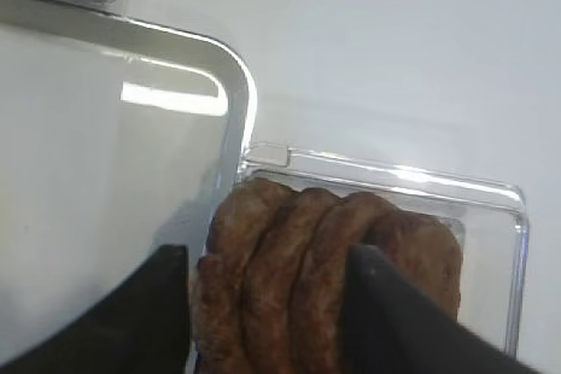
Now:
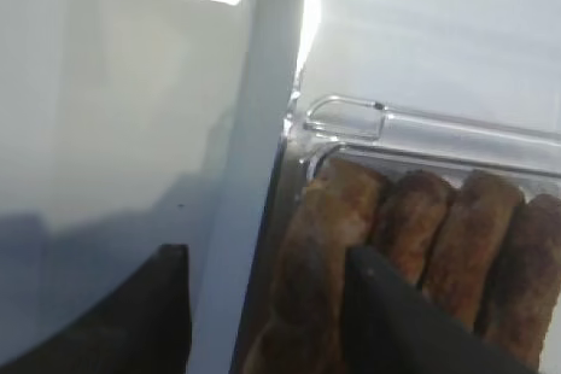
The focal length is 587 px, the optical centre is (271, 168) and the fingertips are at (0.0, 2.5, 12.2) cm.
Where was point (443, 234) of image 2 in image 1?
[324, 220]
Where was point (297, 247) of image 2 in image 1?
[219, 214]
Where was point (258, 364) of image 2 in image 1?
[196, 275]
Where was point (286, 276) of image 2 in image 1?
[212, 227]
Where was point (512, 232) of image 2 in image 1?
[376, 223]
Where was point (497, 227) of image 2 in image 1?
[358, 217]
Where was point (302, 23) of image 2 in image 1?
[248, 105]
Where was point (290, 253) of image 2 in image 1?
[215, 217]
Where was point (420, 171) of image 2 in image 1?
[317, 187]
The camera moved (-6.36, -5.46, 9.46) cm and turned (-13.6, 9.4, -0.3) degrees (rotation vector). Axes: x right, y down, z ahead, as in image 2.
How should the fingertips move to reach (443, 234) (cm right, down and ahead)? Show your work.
Same point in image 1: (324, 220)
Lens distortion: small
With the camera's turn undone = (324, 220) rotated by (13.6, -9.4, 0.3) degrees = (227, 80)
Disparity in x = 227 - 443 = -216 px
Pixels from centre = 227 - 271 = -44 px
Depth = (focal length * move right - pixels from centre * move ahead) / disparity = (587 * (-6.36) - (-44) * 9.46) / (-216) = (-3733.32 - (-416.24)) / (-216) = -3317.08 / (-216) = 15.4 cm
Right of the camera = (x - centre x) * depth / focal length = (443 - 271) * 15.4 / 587 = 4.5 cm
Down from the camera = (y - centre y) * depth / focal length = (234 - 168) * 15.4 / 587 = 1.7 cm
From the fingertips = (right, down, depth) - fingertips = (4.5, 1.7, 15.4) - (0.0, 2.5, 12.2) = (4.5, -0.8, 3.2) cm
Would the fingertips close on that exact spot? no
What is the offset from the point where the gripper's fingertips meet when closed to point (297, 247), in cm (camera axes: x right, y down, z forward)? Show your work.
Same point in image 1: (219, 214)
Lens distortion: small
With the camera's turn undone = (219, 214) rotated by (13.6, -9.4, 0.3) degrees = (118, 72)
Disparity in x = 118 - 297 = -179 px
Pixels from centre = 118 - 271 = -153 px
Depth = (focal length * move right - pixels from centre * move ahead) / disparity = (587 * (-6.36) - (-153) * 9.46) / (-179) = (-3733.32 - (-1447.38)) / (-179) = -2285.94 / (-179) = 12.8 cm
Right of the camera = (x - centre x) * depth / focal length = (297 - 271) * 12.8 / 587 = 0.6 cm
Down from the camera = (y - centre y) * depth / focal length = (247 - 168) * 12.8 / 587 = 1.7 cm
From the fingertips = (right, down, depth) - fingertips = (0.6, 1.7, 12.8) - (0.0, 2.5, 12.2) = (0.6, -0.8, 0.6) cm
Would the fingertips close on that exact spot? maybe
